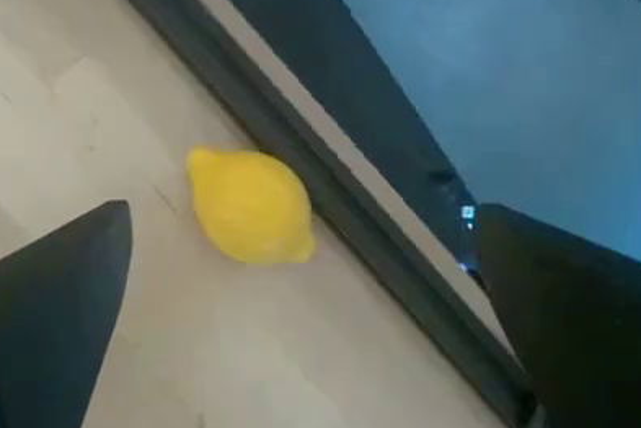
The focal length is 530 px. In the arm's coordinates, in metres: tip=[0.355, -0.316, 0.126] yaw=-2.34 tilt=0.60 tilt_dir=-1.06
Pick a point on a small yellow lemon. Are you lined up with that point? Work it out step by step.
Small yellow lemon: pixel (250, 205)
Spot straight below the gripper: (220, 251)
Gap right in the picture ≈ 0.007 m
Gap up in the picture ≈ 0.017 m
Picture right, in the arm's axes = (cos(yaw), sin(yaw)) = (cos(-2.34), sin(-2.34)) = (-0.696, -0.718)
Picture up, in the arm's axes = (-sin(yaw), cos(yaw)) = (0.718, -0.696)
Move = gap right × picture right + gap up × picture up = 0.007 × (-0.696, -0.718) + 0.017 × (0.718, -0.696) = (0.007, -0.017) m
Target = tip + move = (0.355, -0.316) + (0.007, -0.017) = (0.362, -0.333) m
Distance to move = √(0.007² + (-0.017)²) = 0.018 m
Lined up (within 0.02 m)? 0.018 < 0.02, so yes
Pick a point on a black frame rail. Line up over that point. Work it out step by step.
Black frame rail: pixel (263, 126)
Spot straight below the gripper: (220, 251)
Gap right in the picture ≈ 0.016 m
Gap up in the picture ≈ 0.051 m
Picture right, in the arm's axes = (cos(yaw), sin(yaw)) = (cos(-2.34), sin(-2.34)) = (-0.696, -0.718)
Picture up, in the arm's axes = (-sin(yaw), cos(yaw)) = (0.718, -0.696)
Move = gap right × picture right + gap up × picture up = 0.016 × (-0.696, -0.718) + 0.051 × (0.718, -0.696) = (0.025, -0.047) m
Target = tip + move = (0.355, -0.316) + (0.025, -0.047) = (0.380, -0.363) m
Distance to move = √(0.025² + (-0.047)²) = 0.053 m
Already lined up (within 0.02 m)? 0.053 ≥ 0.02, so no
